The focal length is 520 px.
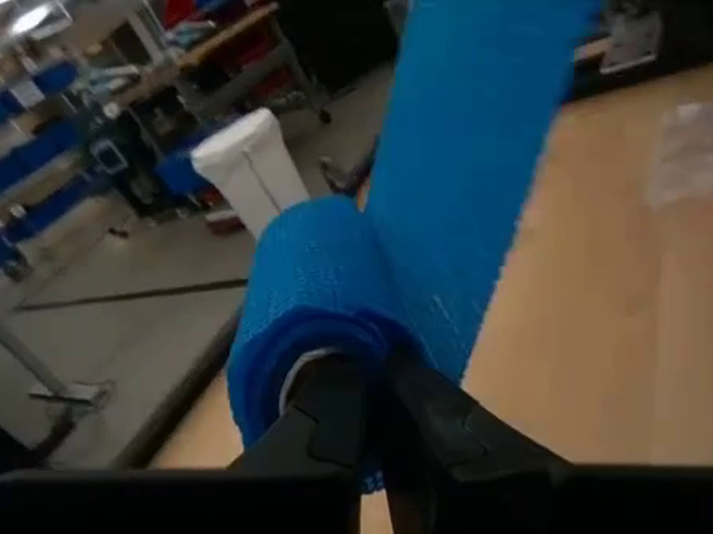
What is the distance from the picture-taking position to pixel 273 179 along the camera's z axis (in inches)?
98.43

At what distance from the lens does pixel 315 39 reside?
4.365m

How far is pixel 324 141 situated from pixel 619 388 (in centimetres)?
363.8

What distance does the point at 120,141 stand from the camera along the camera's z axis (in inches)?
140.38

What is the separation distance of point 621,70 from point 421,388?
1.932 feet

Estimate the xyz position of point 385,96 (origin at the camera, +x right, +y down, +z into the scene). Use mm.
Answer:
(211, -1301, 3984)

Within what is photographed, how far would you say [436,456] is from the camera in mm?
64

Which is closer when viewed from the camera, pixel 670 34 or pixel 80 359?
pixel 670 34

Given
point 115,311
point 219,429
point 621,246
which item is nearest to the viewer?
point 621,246

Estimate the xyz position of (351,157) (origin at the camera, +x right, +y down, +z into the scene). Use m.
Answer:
(-0.036, -0.681, 3.224)

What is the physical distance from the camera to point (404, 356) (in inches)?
3.81

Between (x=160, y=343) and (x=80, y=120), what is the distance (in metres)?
2.169

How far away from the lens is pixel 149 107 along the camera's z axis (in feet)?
11.688

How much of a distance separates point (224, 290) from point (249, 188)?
0.526 m

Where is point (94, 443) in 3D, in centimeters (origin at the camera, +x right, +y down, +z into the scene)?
(-104.6, 70.7, 197.2)

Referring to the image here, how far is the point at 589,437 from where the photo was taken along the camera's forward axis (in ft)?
0.885

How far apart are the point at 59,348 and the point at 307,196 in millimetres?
1771

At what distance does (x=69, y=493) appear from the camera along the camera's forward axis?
0.033 m

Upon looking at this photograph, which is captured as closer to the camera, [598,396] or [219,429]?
[598,396]

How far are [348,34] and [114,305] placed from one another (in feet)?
9.794

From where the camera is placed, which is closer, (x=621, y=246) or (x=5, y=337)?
(x=621, y=246)

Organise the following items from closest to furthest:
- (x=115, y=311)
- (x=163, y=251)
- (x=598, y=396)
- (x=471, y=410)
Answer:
(x=471, y=410) < (x=598, y=396) < (x=115, y=311) < (x=163, y=251)

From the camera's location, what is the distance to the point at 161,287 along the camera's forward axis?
9.829ft
